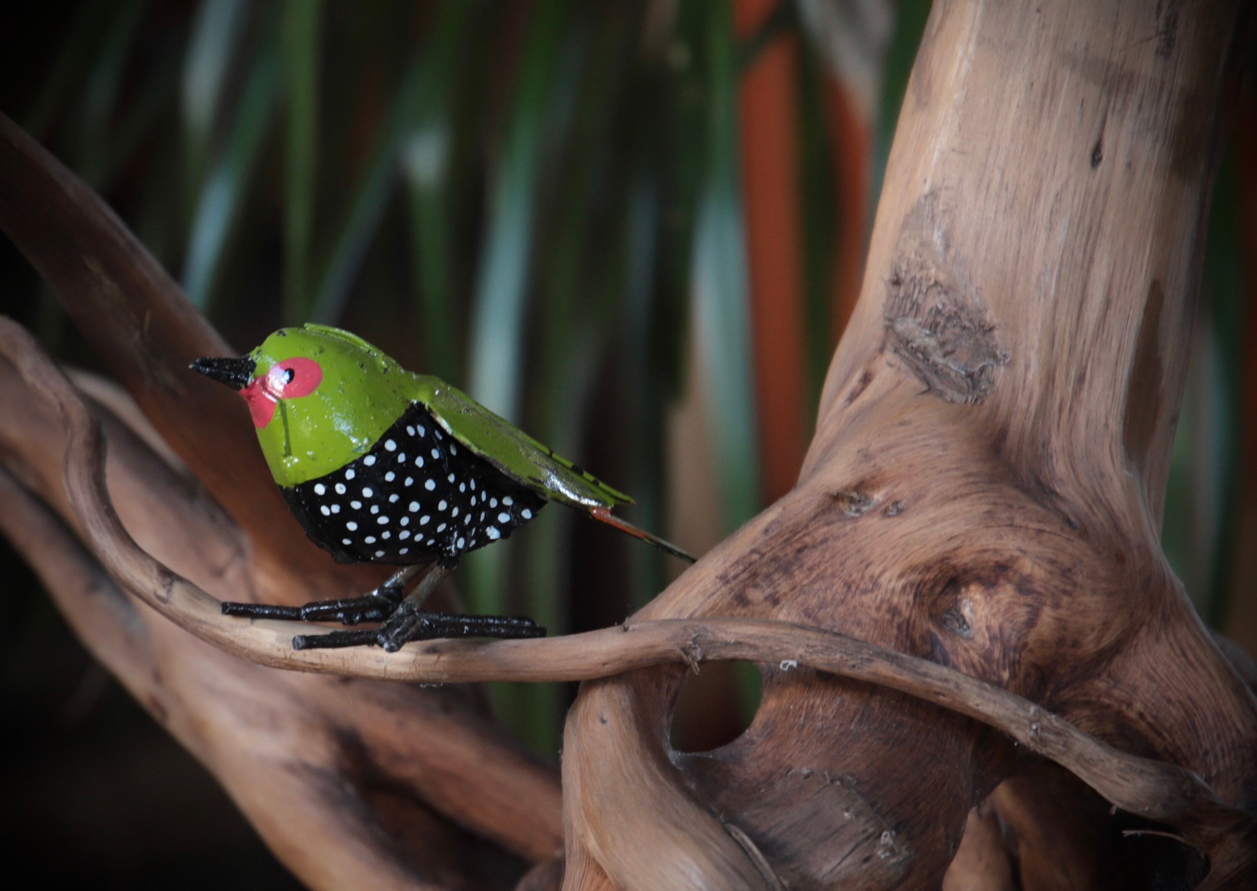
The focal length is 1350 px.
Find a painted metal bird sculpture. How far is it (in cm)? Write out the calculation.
Position in the image: (395, 479)
Endpoints: (203, 358), (693, 558)
Size in the image = sqrt((693 - 203)**2 + (558 - 358)**2) = 529 px
Actual size ~ 14.0 cm
Distance = focal length * actual size / size in the image = 1350 * 14.0 / 529 = 35.7 cm
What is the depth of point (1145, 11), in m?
0.438
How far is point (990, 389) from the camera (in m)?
0.431
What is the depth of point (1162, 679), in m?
0.406
